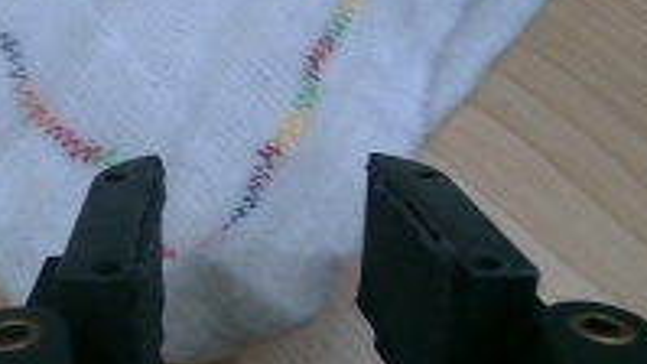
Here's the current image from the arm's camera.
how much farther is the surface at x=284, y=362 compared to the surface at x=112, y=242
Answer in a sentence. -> The surface at x=284, y=362 is farther by 60mm.
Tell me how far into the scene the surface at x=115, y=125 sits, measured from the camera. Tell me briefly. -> About 138mm from the camera.
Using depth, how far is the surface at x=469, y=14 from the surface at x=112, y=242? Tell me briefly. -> approx 135mm
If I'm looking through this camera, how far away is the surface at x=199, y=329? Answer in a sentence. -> It's about 115mm away.
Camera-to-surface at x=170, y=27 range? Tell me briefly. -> Roughly 152mm.
